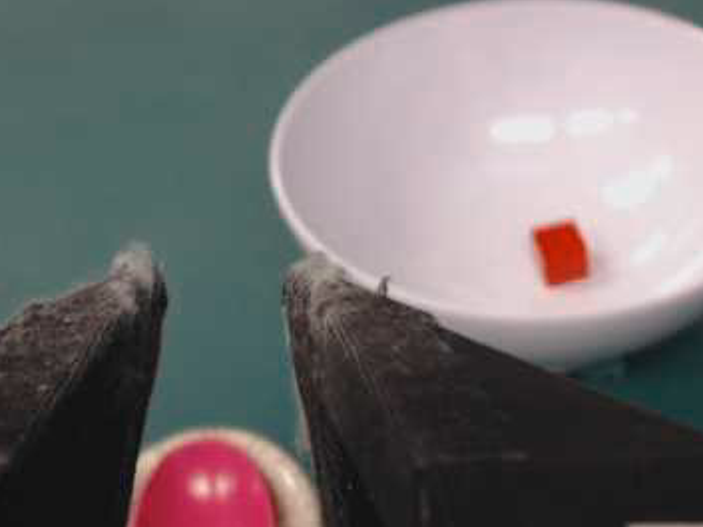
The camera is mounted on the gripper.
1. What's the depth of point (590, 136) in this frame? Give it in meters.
0.460 meters
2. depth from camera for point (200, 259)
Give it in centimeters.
46.7 centimeters
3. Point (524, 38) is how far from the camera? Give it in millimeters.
459 millimeters
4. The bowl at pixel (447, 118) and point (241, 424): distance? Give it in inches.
5.2 inches
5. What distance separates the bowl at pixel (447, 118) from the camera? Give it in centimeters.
45.7 centimeters
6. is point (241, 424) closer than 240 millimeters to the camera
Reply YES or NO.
NO
